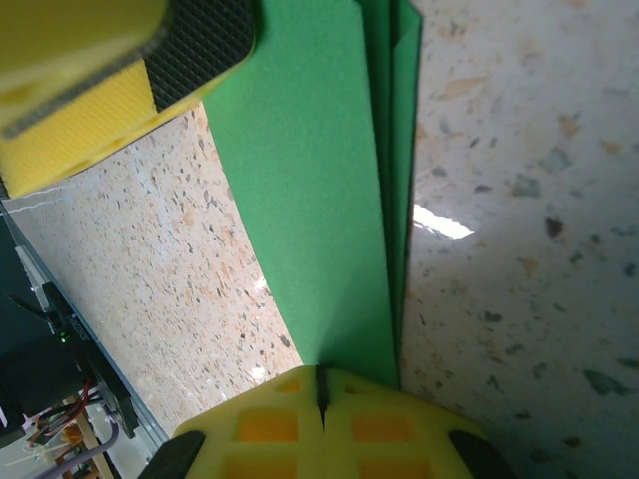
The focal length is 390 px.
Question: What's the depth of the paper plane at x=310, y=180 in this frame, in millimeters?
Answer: 70

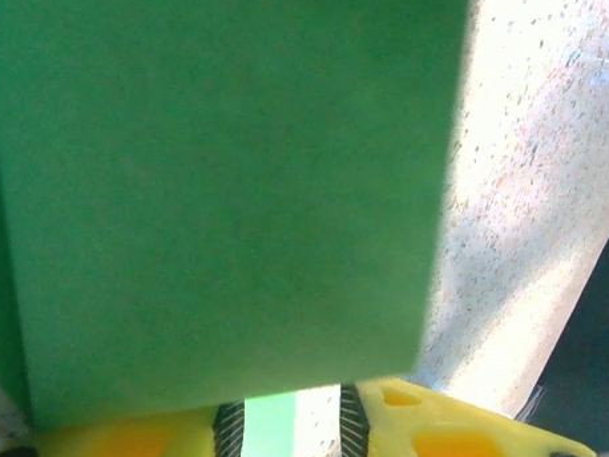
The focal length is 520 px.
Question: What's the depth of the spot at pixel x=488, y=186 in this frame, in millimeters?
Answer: 167

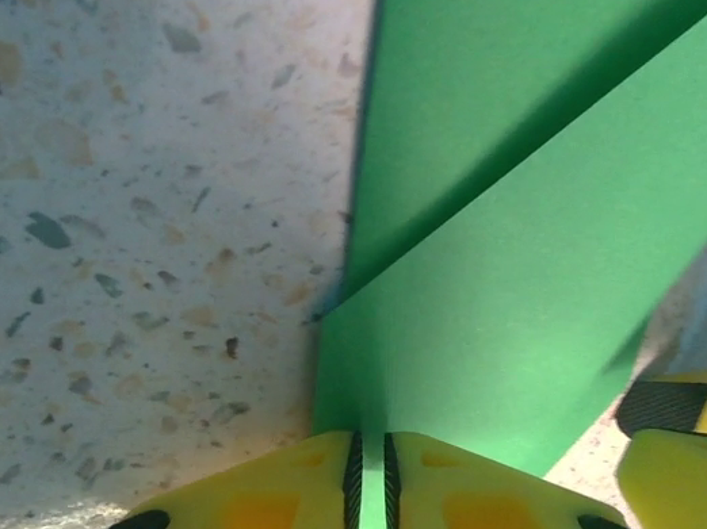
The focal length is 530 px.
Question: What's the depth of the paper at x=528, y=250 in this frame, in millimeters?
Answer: 106

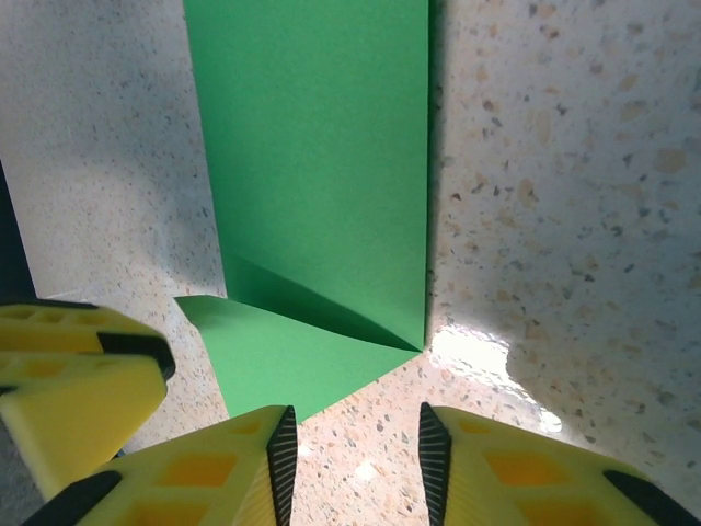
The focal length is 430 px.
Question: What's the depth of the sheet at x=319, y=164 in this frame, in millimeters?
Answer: 127

